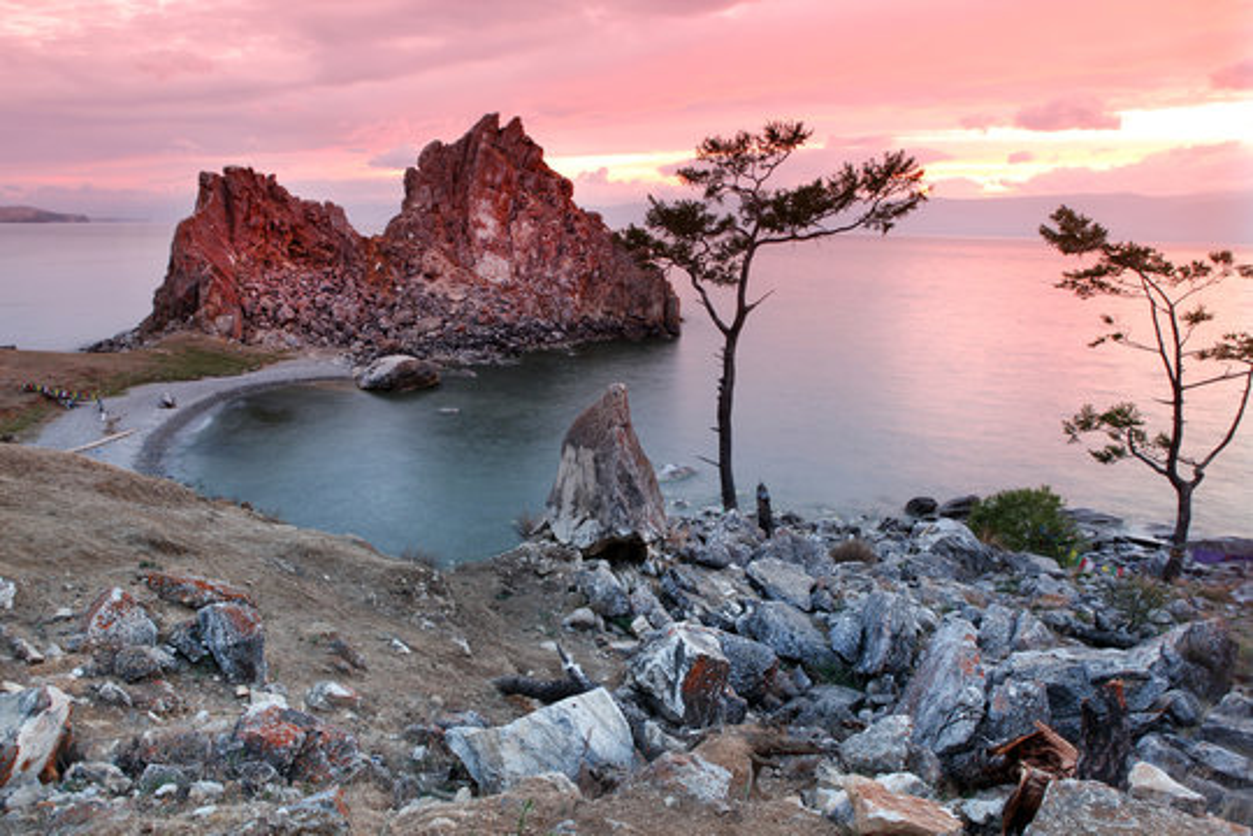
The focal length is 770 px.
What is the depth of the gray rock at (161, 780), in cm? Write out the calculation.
Edge pixels: (137, 782), (190, 775)
True span ≈ 38.1 cm
Span in pixels = √((190 − 137)² + (782 − 775)²) = 53 px
Distance from the camera = focal length × true span ÷ span in pixels = 770 × 38.1 ÷ 53 = 553.5 cm
